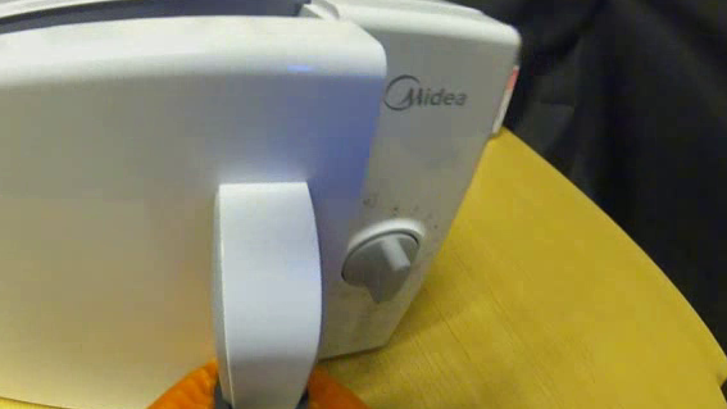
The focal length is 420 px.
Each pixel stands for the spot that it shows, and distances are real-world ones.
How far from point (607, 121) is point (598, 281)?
1.804 ft

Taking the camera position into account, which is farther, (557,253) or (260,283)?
(557,253)

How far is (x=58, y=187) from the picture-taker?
7.9 centimetres

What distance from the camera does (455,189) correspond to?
0.170 m

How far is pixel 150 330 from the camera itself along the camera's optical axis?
0.408ft

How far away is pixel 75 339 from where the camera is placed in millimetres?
121

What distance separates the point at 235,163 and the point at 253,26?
0.036 metres

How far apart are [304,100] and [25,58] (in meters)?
0.064

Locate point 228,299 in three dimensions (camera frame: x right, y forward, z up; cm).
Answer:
(-2.7, 8.0, -2.3)

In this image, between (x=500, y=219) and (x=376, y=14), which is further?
(x=500, y=219)

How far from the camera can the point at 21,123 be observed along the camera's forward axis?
66mm

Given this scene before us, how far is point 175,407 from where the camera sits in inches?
3.79

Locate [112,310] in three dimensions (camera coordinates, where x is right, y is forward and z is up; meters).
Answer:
(-0.081, 0.113, -0.042)

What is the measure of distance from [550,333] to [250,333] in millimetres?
317

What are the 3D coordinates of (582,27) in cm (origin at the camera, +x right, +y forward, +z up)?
(45.9, 65.8, 37.8)

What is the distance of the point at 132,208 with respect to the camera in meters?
0.090

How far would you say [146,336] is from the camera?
0.126 m

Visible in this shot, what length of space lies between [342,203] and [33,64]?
0.084 m

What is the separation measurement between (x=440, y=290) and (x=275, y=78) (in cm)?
29.6

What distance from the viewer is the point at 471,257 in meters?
0.377

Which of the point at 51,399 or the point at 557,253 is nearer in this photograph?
the point at 51,399

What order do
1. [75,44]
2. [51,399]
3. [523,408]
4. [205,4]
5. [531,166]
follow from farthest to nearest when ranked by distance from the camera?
[531,166] > [523,408] > [51,399] > [205,4] > [75,44]

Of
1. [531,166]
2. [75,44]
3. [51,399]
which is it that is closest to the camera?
[75,44]
